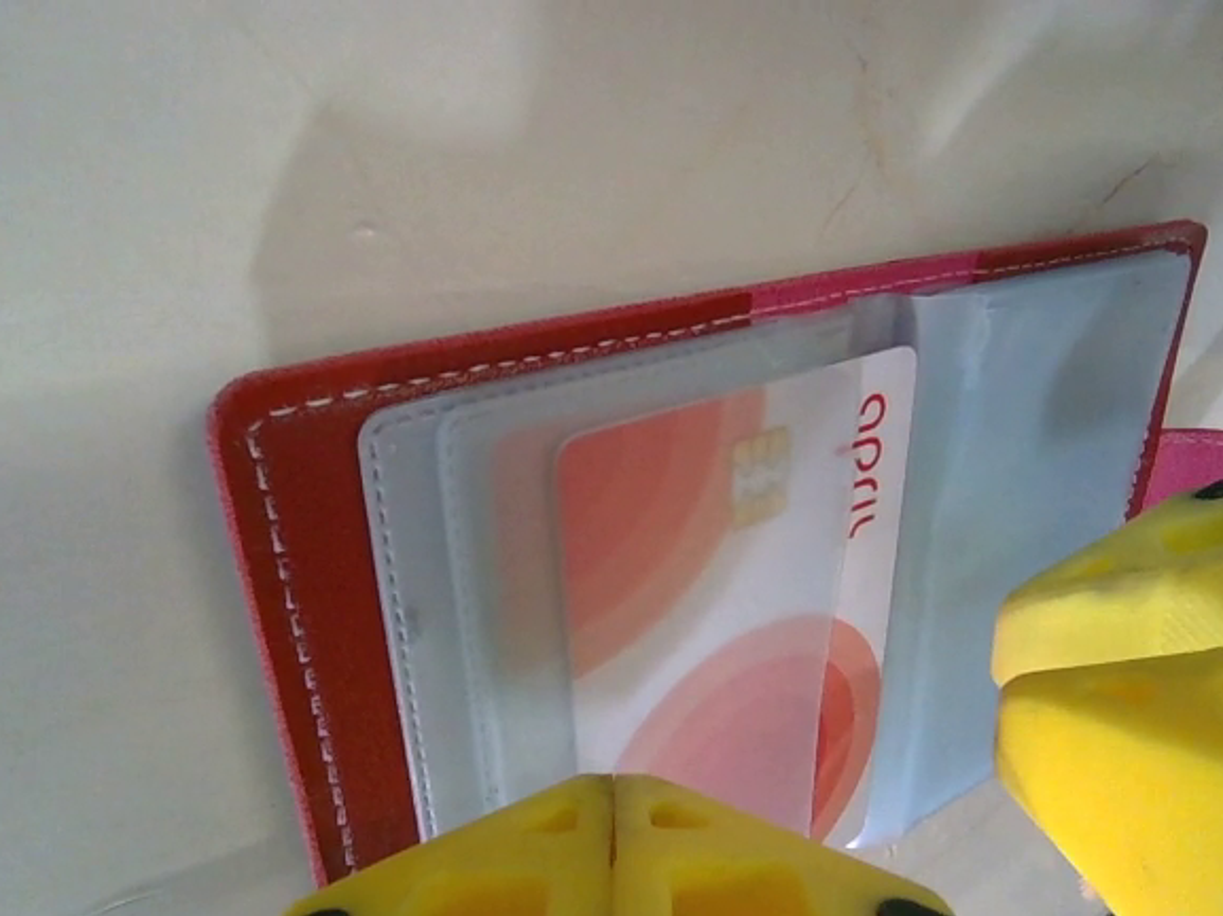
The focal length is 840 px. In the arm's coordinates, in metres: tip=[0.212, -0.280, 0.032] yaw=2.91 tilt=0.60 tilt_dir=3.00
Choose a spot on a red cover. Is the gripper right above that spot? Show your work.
Red cover: at (287, 423)
Where the gripper would land: (579, 780)
Error right in the picture ≈ -0.025 m
Error up in the picture ≈ 0.049 m
Picture right, in the arm's axes = (cos(yaw), sin(yaw)) = (cos(2.91), sin(2.91)) = (-0.973, 0.230)
Picture up, in the arm's axes = (-sin(yaw), cos(yaw)) = (-0.230, -0.973)
Move = error right * picture right + error up * picture up = -0.025 * (-0.973, 0.230) + 0.049 * (-0.230, -0.973) = (0.013, -0.053) m
Target = tip + move = (0.212, -0.280) + (0.013, -0.053) = (0.225, -0.333) m
Length of the move = sqrt(0.013^2 + (-0.053)^2) = 0.055 m
Lined up (within 0.02 m)? 0.055 >= 0.02, so no
